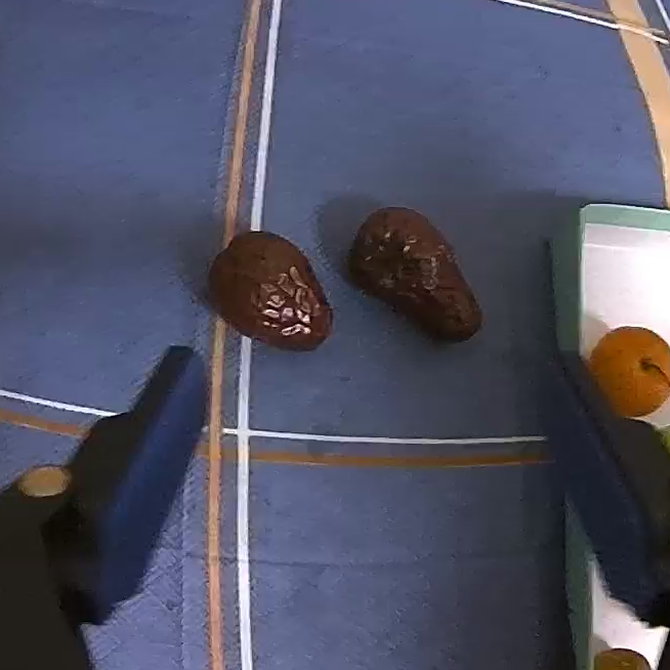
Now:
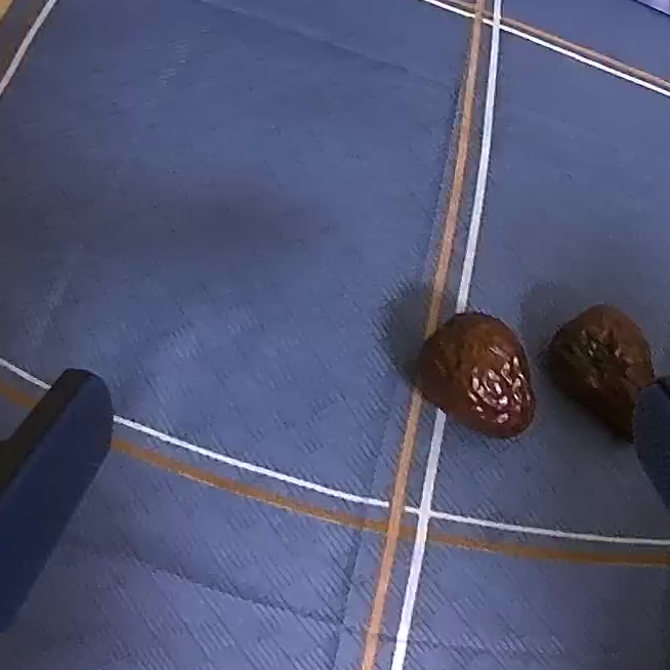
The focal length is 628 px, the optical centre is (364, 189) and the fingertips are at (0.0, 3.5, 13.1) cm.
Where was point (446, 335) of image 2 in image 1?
[224, 257]
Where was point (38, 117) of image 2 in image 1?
out of view
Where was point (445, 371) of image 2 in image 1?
[227, 292]
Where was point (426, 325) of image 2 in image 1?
[218, 252]
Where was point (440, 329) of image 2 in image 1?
[222, 253]
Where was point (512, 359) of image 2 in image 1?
[288, 269]
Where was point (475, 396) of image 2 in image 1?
[257, 311]
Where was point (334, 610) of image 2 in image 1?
[173, 536]
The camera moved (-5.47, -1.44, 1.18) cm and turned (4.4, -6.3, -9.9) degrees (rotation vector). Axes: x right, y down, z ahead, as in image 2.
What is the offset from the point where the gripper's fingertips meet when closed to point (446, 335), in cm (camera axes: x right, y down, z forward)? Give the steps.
Same point in image 1: (224, 257)
Lens distortion: small
With the camera's turn undone = (224, 257) rotated by (-4.4, 6.3, 9.9) degrees = (280, 285)
Shift in x = 280 − 446 = -166 px
Pixels from centre = 280 − 364 = -84 px
Depth = (focal length × move right − pixels from centre × move ahead) / shift = (628 × (-5.47) − (-84) × 1.18) / (-166) = (-3435.16 − (-99.12)) / (-166) = -3336.04 / (-166) = 20.1 cm
Right of the camera = (x − centre x) × depth / focal length = (446 − 364) × 20.1 / 628 = 2.6 cm
Down from the camera = (y − centre y) × depth / focal length = (335 − 189) × 20.1 / 628 = 4.7 cm
From the fingertips = (right, down, depth) − fingertips = (2.6, 4.7, 20.1) − (0.0, 3.5, 13.1) = (2.6, 1.2, 7.0) cm
Between the fingers? no
